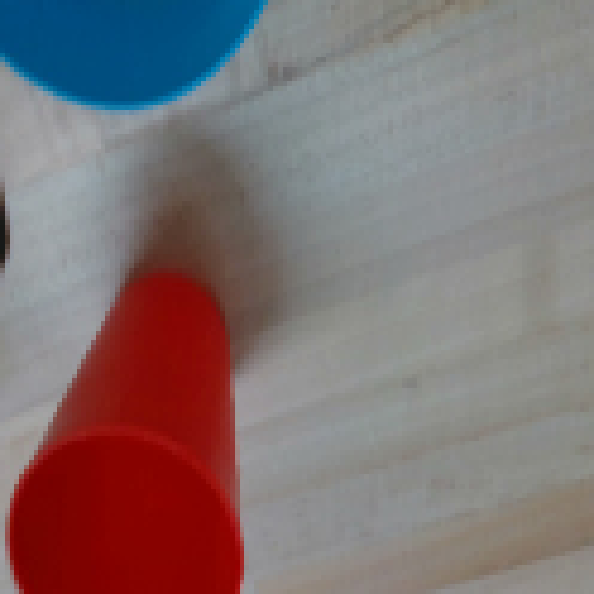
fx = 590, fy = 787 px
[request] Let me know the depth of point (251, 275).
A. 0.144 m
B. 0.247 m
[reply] B
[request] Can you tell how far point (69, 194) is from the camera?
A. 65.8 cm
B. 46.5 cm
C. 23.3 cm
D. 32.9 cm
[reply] C
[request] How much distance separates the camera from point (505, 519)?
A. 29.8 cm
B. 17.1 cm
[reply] A
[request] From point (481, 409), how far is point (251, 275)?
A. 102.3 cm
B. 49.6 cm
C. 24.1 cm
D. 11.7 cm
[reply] D
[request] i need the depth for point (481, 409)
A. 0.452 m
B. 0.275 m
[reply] B
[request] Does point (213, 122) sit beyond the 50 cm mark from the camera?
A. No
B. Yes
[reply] A
